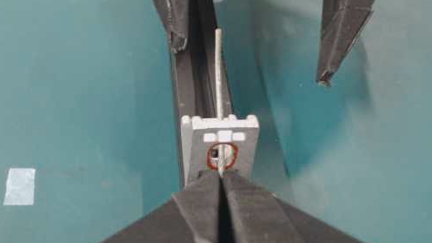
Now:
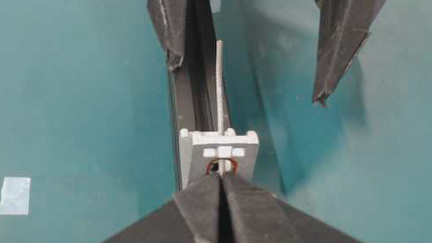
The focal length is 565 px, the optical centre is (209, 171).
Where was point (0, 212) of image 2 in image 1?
[5, 202]
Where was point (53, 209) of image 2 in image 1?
[58, 199]
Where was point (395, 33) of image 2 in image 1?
[399, 16]
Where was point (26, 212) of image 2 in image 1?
[32, 203]
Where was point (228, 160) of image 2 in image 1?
[228, 145]
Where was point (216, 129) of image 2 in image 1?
[216, 115]
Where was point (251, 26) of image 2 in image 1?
[254, 13]
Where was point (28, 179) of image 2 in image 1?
[33, 170]
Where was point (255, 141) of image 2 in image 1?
[256, 125]
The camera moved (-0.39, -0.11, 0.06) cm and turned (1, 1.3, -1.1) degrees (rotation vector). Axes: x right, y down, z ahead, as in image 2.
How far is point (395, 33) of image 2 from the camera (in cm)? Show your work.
Match in image 1: (399, 16)
Lens distortion: small
Corrected for the turn = (399, 16) rotated by (-1, -1.3, 1.1) degrees = (387, 31)
Parallax in x = 387 - 395 = -8 px, too small to triangulate
Depth by eye ~ 32.3 cm
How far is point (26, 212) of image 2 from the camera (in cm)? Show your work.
Match in image 1: (32, 203)
Lens distortion: small
Corrected for the turn = (32, 203) rotated by (-1, -1.3, 1.1) degrees = (17, 210)
Parallax in x = 17 - 26 = -9 px, too small to triangulate
Depth by eye ~ 21.8 cm
